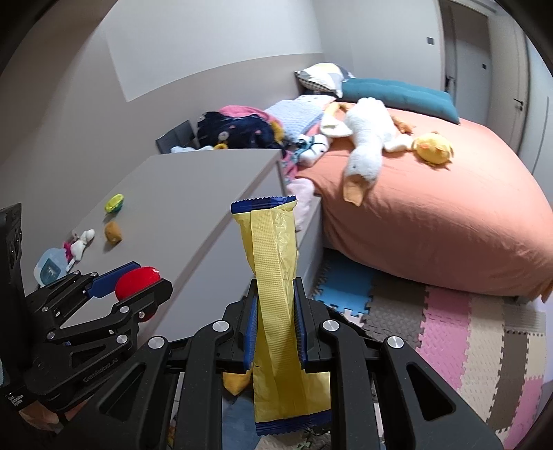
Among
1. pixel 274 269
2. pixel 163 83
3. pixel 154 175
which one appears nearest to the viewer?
pixel 274 269

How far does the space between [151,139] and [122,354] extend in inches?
28.68

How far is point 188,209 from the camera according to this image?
325mm

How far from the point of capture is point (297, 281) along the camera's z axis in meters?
0.11

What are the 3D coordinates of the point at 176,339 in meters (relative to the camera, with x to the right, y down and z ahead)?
(-0.136, 0.144, 0.241)

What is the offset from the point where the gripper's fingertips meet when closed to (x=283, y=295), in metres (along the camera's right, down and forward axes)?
(0.002, -0.006, -0.027)

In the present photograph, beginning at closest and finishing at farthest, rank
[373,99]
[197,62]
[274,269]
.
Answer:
[274,269] < [197,62] < [373,99]

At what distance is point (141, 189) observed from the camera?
1.414ft

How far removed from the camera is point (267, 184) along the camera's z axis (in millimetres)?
392

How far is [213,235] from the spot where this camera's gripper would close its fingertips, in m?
0.18

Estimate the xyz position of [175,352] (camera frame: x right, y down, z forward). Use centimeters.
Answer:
(-3.9, 4.6, 6.7)

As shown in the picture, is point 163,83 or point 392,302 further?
point 392,302

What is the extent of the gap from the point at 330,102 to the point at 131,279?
165.2cm

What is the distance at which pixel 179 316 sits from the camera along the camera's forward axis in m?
0.24

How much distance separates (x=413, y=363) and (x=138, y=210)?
46.4cm

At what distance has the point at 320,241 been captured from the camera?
36.07 inches

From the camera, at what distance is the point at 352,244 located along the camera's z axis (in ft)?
2.83

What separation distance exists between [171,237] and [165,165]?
1.024ft

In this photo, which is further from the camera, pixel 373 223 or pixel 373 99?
pixel 373 99

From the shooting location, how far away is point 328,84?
1.39 meters

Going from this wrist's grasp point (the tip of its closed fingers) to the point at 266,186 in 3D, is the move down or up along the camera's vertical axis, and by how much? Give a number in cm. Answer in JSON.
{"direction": "up", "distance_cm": 12.4}

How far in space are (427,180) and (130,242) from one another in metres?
0.97

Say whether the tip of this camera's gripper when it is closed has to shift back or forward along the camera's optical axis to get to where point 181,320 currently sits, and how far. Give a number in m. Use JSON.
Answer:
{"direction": "forward", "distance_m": 0.118}

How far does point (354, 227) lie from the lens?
31.42 inches

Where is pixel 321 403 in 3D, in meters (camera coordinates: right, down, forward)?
(0.022, 0.082, 0.076)

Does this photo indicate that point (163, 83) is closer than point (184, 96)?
Yes

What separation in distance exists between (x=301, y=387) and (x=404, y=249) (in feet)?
2.75
